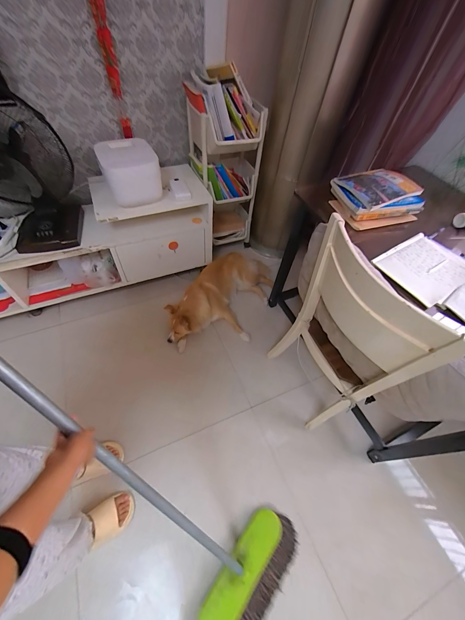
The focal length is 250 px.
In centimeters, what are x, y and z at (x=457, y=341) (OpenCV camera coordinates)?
(39.2, 5.5, 46.0)

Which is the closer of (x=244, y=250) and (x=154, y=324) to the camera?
(x=154, y=324)

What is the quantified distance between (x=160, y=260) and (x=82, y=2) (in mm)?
1049

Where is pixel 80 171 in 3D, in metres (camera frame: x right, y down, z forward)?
(-0.826, -0.747, 1.302)

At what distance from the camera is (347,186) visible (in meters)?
0.81

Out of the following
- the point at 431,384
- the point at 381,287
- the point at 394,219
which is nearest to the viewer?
the point at 381,287

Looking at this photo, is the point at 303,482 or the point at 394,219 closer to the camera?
the point at 394,219

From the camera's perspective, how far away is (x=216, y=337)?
4.421 ft

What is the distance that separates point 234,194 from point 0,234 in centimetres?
121.0

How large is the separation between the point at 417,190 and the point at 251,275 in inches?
34.98

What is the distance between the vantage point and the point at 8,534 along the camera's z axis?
0.28 metres

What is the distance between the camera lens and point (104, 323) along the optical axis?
142.1cm

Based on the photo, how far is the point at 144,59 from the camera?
3.689 feet

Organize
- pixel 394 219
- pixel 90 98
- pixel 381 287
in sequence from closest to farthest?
1. pixel 381 287
2. pixel 394 219
3. pixel 90 98

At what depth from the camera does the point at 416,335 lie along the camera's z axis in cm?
52.5

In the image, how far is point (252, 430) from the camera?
1103mm

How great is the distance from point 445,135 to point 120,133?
4.634ft

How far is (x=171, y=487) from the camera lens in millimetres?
904

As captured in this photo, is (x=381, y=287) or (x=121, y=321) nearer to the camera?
(x=381, y=287)

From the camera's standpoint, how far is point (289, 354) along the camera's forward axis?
1.30m

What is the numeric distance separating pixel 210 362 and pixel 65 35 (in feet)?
4.98

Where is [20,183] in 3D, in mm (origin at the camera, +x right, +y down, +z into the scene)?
(-916, -549, 1030)

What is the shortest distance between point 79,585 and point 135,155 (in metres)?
1.58
